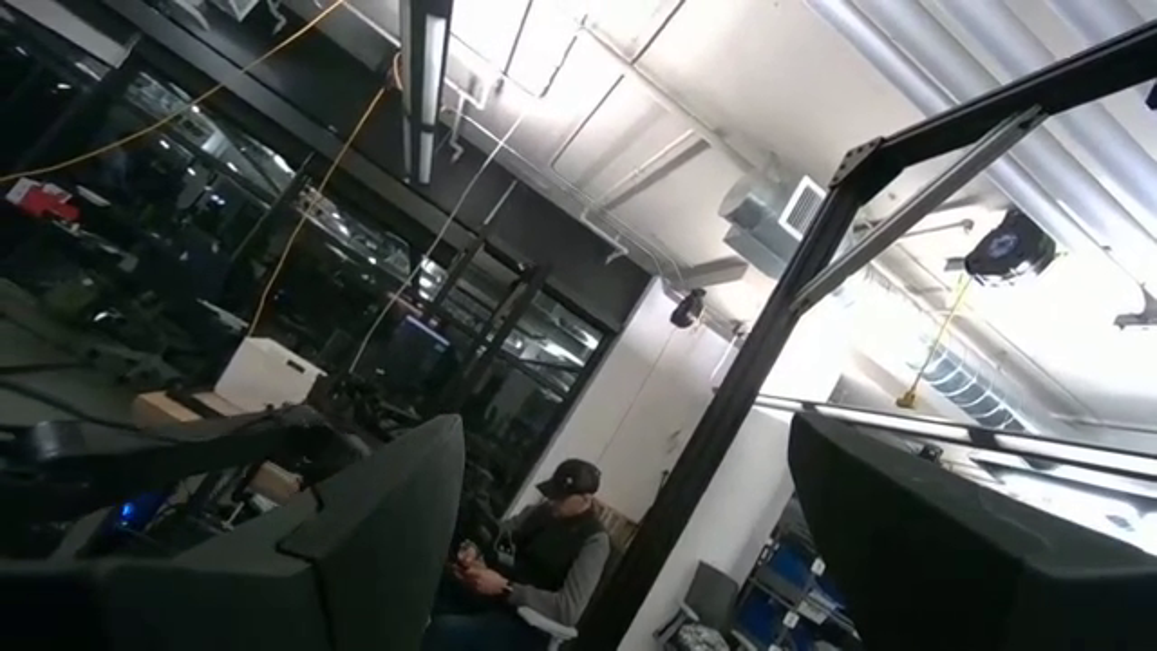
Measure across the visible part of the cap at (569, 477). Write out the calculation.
Actual span ≈ 27.4 cm
Endpoints: (539, 483), (599, 473)
Span in pixels = √((599 − 539)² + (483 − 473)²) = 61 px
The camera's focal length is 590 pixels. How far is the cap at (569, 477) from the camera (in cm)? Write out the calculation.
Distance from the camera = focal length × actual span / span in pixels = 590 × 27.4 / 61 = 265.0 cm
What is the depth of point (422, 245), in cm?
474.7
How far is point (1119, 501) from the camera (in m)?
3.313
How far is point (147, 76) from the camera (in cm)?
418.1
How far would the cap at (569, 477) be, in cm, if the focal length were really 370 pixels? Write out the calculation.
Distance from the camera = focal length × actual span / span in pixels = 370 × 27.4 / 61 = 166.2 cm
